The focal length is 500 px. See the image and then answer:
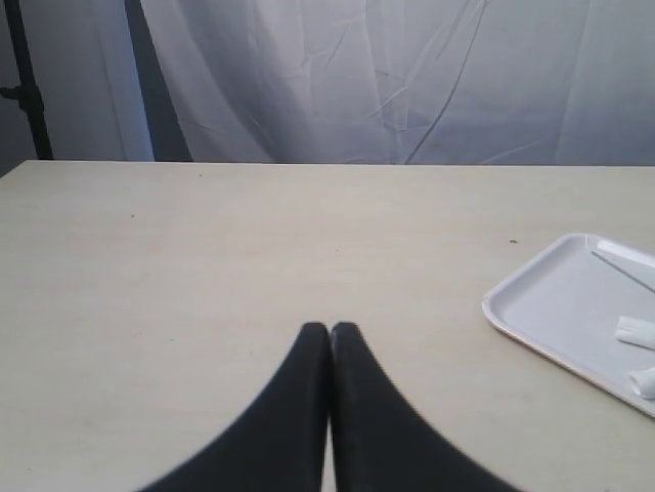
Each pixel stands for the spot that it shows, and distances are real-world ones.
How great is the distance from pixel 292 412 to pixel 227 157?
2.640 ft

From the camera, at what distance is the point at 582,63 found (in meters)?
0.725

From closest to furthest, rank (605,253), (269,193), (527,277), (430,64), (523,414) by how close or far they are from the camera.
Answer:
1. (523,414)
2. (527,277)
3. (605,253)
4. (269,193)
5. (430,64)

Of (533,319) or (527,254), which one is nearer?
(533,319)

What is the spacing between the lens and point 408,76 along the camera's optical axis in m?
0.751

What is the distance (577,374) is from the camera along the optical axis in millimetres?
355

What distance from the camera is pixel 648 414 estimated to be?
12.84 inches

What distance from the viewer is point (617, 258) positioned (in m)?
0.482

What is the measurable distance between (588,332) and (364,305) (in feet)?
0.568

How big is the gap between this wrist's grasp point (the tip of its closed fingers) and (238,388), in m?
0.245

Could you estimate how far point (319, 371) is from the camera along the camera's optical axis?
0.092 m

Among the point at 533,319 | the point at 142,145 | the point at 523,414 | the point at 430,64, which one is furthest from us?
the point at 142,145

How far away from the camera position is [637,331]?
0.376m

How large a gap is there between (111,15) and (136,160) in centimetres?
26.9

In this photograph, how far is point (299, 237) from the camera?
1.684 ft

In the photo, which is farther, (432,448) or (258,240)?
(258,240)

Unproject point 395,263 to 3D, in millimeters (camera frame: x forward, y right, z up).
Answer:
(473, 65, -39)

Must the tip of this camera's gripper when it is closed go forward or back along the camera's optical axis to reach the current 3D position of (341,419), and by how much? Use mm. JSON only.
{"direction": "back", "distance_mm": 34}

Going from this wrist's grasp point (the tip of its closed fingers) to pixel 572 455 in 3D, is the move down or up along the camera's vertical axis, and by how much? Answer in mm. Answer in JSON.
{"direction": "down", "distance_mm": 106}

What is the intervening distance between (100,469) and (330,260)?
9.88 inches

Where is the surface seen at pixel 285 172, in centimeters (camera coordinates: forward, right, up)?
(65.5, -5.4, 6.5)

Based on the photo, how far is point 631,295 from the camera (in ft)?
1.417

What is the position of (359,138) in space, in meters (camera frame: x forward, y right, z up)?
(0.803, 0.053, 0.134)

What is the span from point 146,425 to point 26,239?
11.25 inches

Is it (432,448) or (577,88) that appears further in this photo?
(577,88)

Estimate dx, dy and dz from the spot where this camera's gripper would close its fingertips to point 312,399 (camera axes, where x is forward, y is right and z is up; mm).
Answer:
(-36, -4, 3)

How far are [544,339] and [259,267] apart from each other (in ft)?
0.808
